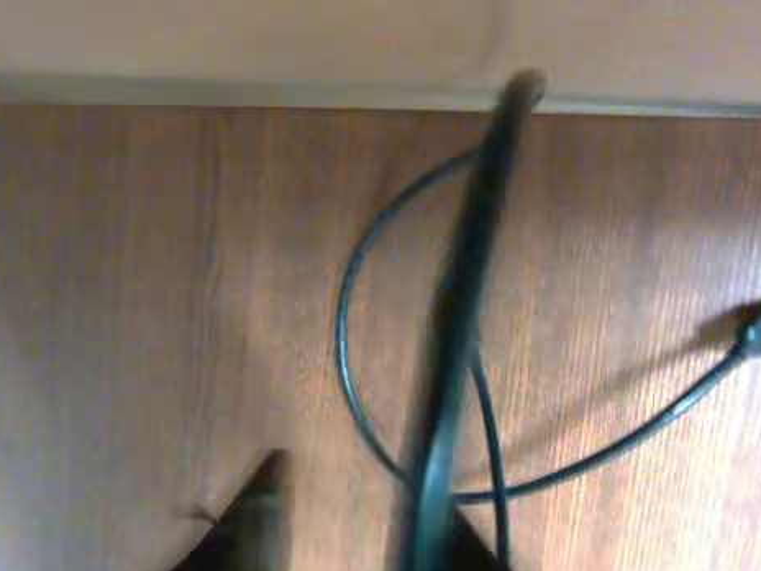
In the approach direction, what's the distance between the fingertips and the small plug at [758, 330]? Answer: 135 millimeters from the fingertips.
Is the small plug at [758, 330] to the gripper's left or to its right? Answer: Looks like right.
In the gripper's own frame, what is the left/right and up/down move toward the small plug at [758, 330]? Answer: Move the gripper 183 millimeters right and 41 millimeters down.
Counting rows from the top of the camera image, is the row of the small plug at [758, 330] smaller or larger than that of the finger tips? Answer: The row number is smaller for the small plug at [758, 330].
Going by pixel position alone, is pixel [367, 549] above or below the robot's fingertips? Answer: Pixel [367, 549] appears below the robot's fingertips in the image.
